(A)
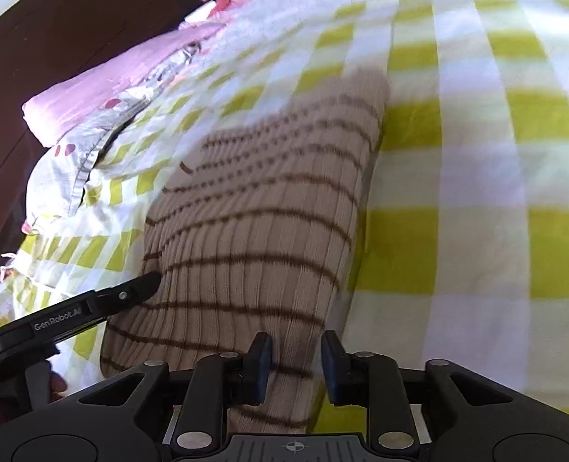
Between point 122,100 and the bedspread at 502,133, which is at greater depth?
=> Point 122,100
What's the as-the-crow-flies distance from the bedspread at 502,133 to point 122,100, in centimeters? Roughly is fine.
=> 82 centimeters
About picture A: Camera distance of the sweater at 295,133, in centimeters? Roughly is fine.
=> 25 centimeters
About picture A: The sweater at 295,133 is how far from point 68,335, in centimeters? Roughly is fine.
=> 21 centimeters
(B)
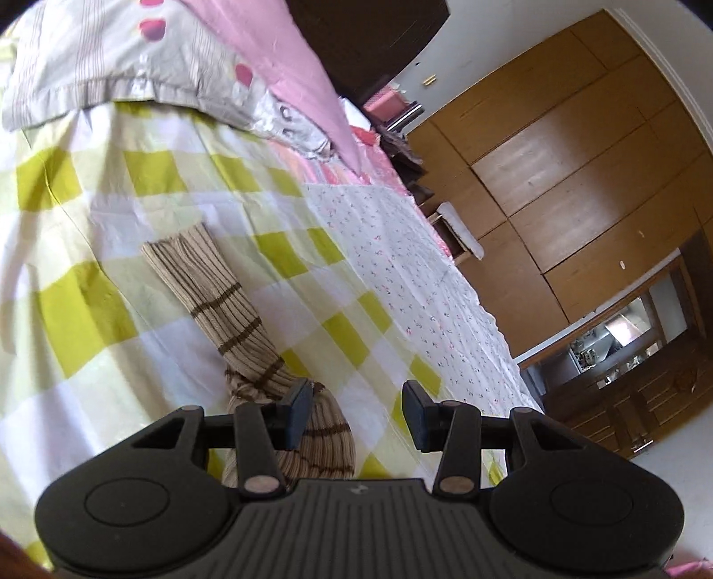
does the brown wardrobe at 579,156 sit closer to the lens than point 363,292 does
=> No
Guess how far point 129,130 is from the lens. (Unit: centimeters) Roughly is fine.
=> 22 centimeters
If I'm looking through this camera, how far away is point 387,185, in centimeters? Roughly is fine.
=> 90 centimeters
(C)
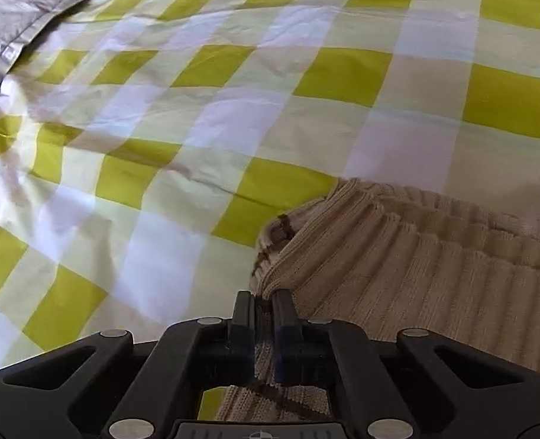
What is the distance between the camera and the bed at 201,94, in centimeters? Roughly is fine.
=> 31 centimeters
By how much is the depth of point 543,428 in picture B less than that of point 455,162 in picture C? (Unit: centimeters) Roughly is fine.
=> 15 centimeters
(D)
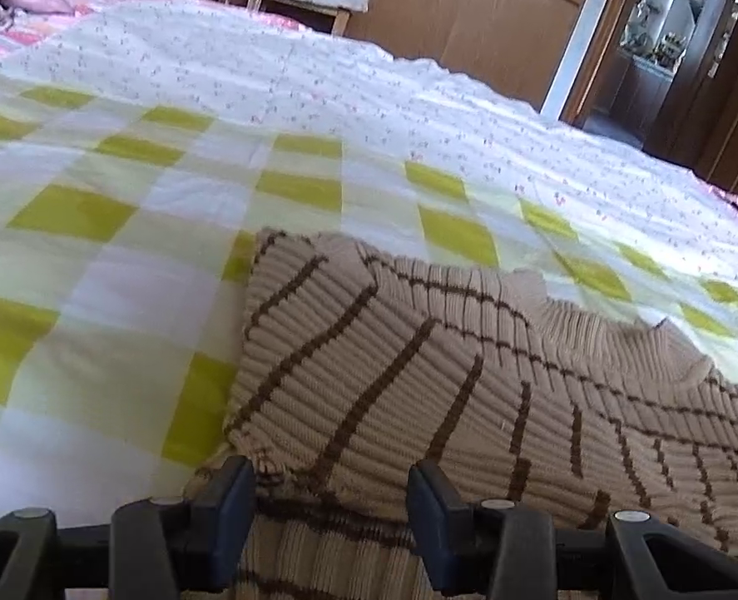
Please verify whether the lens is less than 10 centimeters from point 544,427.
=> No
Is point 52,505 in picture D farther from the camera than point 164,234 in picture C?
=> No
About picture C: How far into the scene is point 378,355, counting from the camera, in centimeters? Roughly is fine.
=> 8 centimeters
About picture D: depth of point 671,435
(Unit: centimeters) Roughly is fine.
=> 29 centimeters
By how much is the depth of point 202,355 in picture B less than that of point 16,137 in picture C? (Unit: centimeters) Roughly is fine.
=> 20 centimeters
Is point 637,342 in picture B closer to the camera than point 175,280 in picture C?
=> No
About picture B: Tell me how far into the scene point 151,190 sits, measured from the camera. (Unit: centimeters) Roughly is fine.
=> 22 centimeters
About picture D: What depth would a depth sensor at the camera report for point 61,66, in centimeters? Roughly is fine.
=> 55 centimeters
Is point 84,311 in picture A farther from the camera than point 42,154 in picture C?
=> No
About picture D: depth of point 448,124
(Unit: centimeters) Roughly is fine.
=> 76 centimeters
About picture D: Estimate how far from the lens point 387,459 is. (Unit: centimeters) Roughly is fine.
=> 20 centimeters
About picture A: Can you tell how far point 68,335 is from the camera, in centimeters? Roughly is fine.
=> 18 centimeters
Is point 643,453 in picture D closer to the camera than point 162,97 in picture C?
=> Yes
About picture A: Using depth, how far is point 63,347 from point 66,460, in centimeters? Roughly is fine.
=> 43 centimeters
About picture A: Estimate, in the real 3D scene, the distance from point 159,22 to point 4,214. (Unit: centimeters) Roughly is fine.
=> 94 centimeters
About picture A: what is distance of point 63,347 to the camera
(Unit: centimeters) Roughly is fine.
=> 37 centimeters
